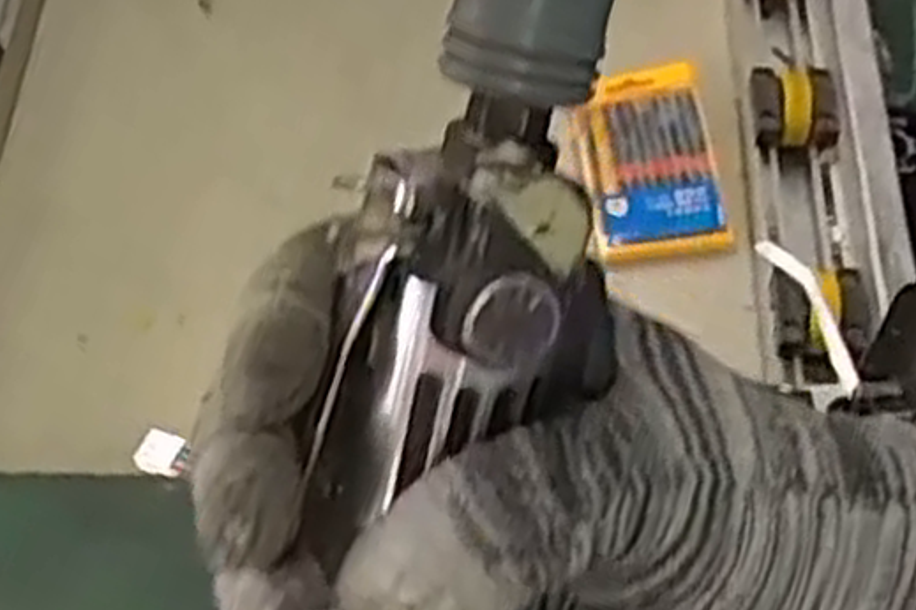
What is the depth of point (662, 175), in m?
0.86
